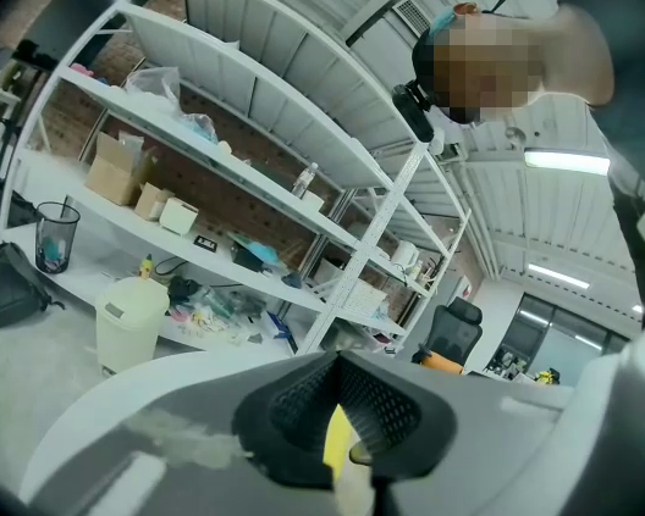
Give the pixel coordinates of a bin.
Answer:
(132, 322)

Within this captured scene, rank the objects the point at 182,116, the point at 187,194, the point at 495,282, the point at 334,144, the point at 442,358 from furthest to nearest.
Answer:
1. the point at 495,282
2. the point at 442,358
3. the point at 187,194
4. the point at 334,144
5. the point at 182,116

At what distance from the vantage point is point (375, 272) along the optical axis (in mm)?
1956

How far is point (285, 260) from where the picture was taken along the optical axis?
1508 millimetres

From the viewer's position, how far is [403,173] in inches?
39.98

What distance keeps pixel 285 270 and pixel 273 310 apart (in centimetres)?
43.7

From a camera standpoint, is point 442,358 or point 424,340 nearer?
point 442,358

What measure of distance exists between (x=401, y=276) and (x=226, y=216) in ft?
4.33

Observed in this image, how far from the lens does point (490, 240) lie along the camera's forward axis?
243.4 cm

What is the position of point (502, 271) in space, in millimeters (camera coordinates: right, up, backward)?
(4456, -346, -3415)

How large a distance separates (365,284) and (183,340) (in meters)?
1.04

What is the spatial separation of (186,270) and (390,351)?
163.6cm

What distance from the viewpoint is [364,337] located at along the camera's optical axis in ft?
4.45

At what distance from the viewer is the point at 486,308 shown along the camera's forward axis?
11.590 feet

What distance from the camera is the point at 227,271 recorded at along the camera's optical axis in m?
0.77

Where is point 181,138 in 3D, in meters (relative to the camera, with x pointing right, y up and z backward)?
(-0.544, 0.453, -0.537)

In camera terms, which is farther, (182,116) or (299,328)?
(299,328)

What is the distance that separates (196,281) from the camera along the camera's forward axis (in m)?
1.14
